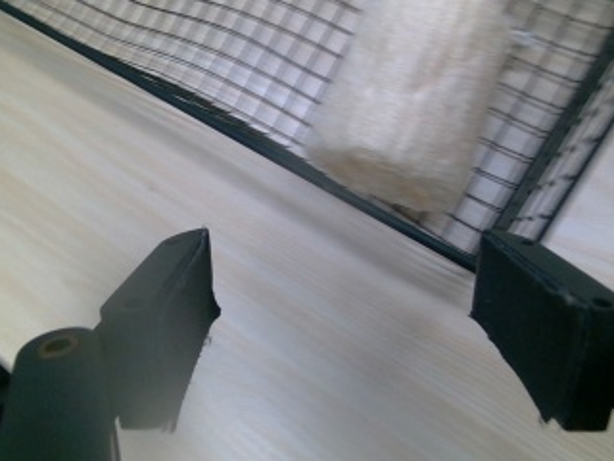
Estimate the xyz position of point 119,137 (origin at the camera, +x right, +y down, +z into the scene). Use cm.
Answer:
(-11.5, -5.8, 25.6)

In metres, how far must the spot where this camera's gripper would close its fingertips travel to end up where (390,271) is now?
0.10

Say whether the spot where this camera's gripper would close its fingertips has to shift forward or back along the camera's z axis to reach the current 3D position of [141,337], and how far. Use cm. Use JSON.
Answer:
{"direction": "back", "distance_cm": 4.4}

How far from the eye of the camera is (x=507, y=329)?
0.09 metres

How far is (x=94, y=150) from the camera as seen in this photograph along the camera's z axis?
262mm

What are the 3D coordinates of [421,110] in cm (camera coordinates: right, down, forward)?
(3.9, -4.1, 14.2)

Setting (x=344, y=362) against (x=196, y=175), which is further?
(x=196, y=175)

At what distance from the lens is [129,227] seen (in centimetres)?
25.0

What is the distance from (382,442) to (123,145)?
0.726 ft

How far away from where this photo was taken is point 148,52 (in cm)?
25.4

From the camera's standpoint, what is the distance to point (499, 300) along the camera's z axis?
0.295 ft

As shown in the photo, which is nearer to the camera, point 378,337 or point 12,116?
point 378,337

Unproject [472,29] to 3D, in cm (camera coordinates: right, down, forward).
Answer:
(5.8, -7.0, 14.4)

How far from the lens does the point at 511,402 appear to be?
184mm

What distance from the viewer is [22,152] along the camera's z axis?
11.04 inches

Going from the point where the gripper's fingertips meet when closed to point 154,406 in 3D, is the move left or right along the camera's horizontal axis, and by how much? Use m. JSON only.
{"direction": "left", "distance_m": 0.035}

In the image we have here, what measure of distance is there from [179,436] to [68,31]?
26.5 cm

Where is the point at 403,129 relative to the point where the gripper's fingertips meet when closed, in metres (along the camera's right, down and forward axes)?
(0.024, -0.041, 0.029)

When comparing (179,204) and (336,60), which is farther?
(179,204)

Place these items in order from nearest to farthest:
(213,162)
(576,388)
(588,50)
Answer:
1. (576,388)
2. (588,50)
3. (213,162)

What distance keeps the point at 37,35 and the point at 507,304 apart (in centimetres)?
33.3

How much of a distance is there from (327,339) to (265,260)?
0.05 m

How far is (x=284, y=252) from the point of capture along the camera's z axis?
22.0 centimetres

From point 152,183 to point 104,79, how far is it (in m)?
0.08

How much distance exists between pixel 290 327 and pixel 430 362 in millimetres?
71

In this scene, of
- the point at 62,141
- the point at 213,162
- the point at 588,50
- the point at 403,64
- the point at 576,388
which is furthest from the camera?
the point at 62,141

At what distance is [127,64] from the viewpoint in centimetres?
25.7
